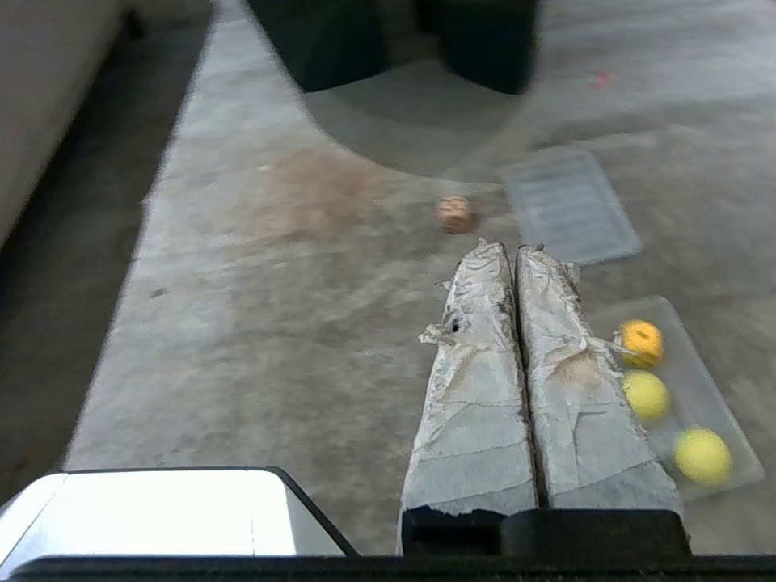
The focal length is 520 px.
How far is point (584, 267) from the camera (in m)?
0.871
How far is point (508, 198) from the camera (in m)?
1.007
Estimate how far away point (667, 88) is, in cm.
116.9
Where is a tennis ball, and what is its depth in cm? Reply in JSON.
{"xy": [702, 459], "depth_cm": 64.1}
